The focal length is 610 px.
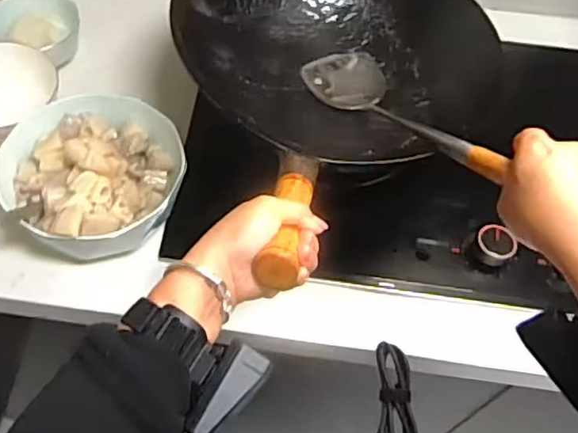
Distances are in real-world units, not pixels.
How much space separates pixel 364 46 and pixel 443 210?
0.767 ft

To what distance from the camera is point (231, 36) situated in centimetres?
74.4

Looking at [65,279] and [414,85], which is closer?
[65,279]

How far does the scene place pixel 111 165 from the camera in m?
0.643

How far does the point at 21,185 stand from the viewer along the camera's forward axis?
0.652 metres

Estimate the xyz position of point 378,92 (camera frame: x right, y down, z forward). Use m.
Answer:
(0.108, -0.152, 0.760)

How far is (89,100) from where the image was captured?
0.707m

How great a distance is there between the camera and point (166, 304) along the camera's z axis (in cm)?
40.2

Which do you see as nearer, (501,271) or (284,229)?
(284,229)

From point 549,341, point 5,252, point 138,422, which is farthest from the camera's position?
point 5,252

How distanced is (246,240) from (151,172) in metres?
0.310

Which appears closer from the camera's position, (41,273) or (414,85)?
(41,273)

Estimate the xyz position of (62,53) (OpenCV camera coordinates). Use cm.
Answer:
(-32.0, -23.1, 82.8)

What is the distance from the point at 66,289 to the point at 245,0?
422 millimetres

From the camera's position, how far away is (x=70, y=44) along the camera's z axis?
2.790ft

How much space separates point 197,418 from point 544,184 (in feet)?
0.893

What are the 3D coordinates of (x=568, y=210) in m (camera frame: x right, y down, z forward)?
(0.172, -0.004, 0.400)

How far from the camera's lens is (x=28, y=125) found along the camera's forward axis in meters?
0.672

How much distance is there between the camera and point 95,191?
0.620 m

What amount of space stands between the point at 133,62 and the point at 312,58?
0.903ft

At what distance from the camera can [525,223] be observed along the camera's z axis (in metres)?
0.416

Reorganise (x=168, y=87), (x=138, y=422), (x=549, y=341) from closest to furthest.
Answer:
(x=138, y=422), (x=549, y=341), (x=168, y=87)

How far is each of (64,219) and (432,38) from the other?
46.4 centimetres
